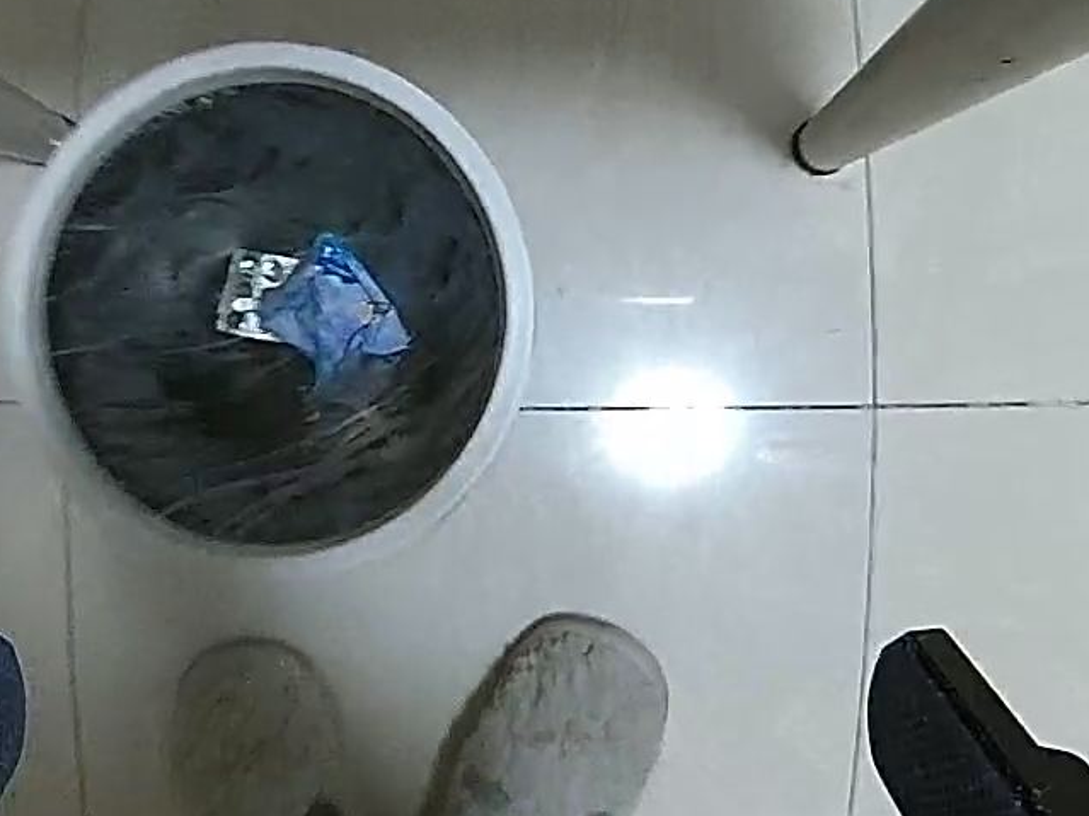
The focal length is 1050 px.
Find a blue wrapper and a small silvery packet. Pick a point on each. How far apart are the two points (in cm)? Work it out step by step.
Blue wrapper: at (341, 307), depth: about 64.0 cm
Small silvery packet: at (258, 288), depth: about 66.3 cm
Offset in the image plane: about 5.7 cm
Depth offset = 66.3 - 64.0 = 2.3 cm
Total distance = sqrt(offset in the image plane^2 + depth offset^2) = sqrt(5.7^2 + 2.3^2) = 6.1 cm
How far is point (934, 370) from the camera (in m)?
0.71
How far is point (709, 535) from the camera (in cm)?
71.1
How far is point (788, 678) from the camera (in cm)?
70.6
